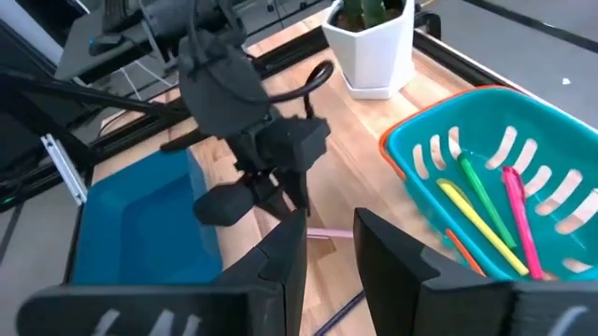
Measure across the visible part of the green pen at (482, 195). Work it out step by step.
Actual size ≈ 13.1 cm
Endpoints: (459, 154), (513, 248)
Size in the image = √((513 − 459)² + (248 − 154)²) = 108 px
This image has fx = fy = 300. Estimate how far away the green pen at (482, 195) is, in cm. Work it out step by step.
Depth = focal length × actual size / size in the image = 300 × 13.1 / 108 = 36.4 cm
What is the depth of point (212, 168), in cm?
56.2
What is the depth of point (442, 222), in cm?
27.3
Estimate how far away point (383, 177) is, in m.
0.44
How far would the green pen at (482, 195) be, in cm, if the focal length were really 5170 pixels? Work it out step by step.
Depth = focal length × actual size / size in the image = 5170 × 13.1 / 108 = 627.1 cm
